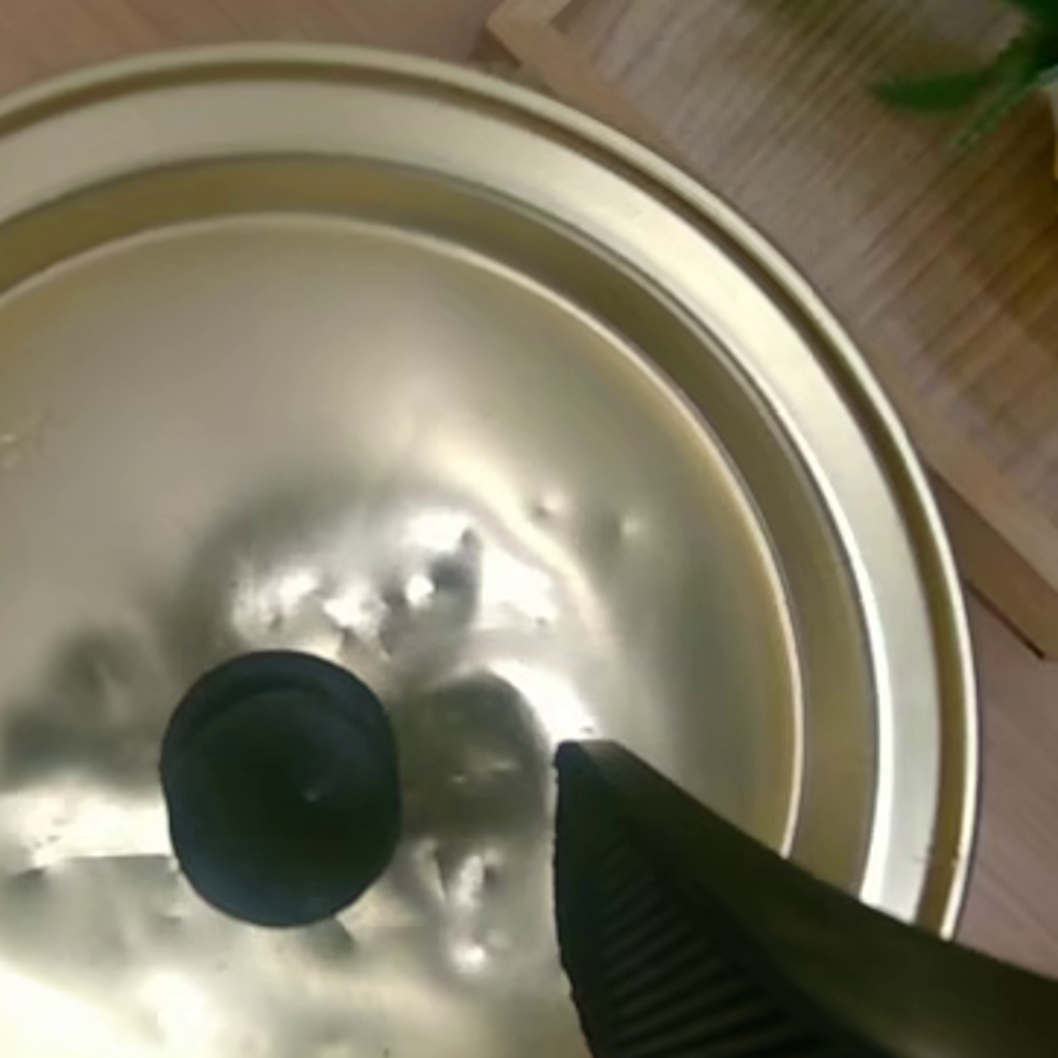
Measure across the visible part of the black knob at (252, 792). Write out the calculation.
Real span ≈ 2.3 cm
Edges: (167, 805), (398, 772)
Span in the image = sqrt((398 - 167)^2 + (805 - 772)^2) = 233 px
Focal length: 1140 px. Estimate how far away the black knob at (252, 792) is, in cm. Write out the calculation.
Depth = focal length * real span / span in the image = 1140 * 2.3 / 233 = 11.3 cm
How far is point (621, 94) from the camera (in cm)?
19.7
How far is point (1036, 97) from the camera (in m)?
0.213
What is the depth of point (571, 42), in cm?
19.2
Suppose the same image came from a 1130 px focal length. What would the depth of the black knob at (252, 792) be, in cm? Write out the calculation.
Depth = focal length * real span / span in the image = 1130 * 2.3 / 233 = 11.2 cm
